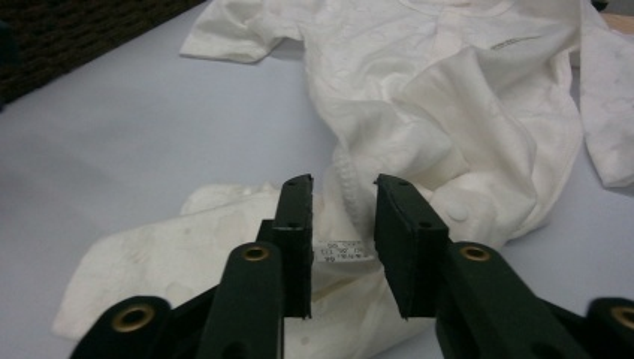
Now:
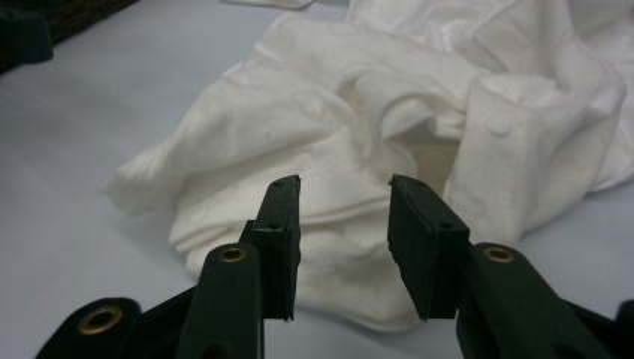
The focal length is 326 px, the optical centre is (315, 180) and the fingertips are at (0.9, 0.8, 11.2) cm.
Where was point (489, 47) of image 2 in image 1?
[418, 101]
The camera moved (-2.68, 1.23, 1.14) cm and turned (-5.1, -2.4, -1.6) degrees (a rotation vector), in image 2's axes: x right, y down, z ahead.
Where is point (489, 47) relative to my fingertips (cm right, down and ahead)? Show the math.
In image 1: (418, 101)
Lens distortion: small
With the camera's turn undone = (418, 101) rotated by (5.1, 2.4, 1.6) degrees = (439, 71)
Disparity in x = 439 - 489 = -50 px
Pixels from centre = 439 - 315 = 124 px
Depth = (focal length * move right - pixels from centre * move ahead) / disparity = (326 * (-2.68) - 124 * 1.14) / (-50) = (-873.68 - 141.36) / (-50) = -1015.04 / (-50) = 20.3 cm
Right of the camera = (x - centre x) * depth / focal length = (489 - 315) * 20.3 / 326 = 10.8 cm
Down from the camera = (y - centre y) * depth / focal length = (47 - 180) * 20.3 / 326 = -8.3 cm
Offset = (right, down, depth) - fingertips = (10.8, -8.3, 20.3) - (0.9, 0.8, 11.2) = (9.9, -9.1, 9.1) cm
Between the fingers? no
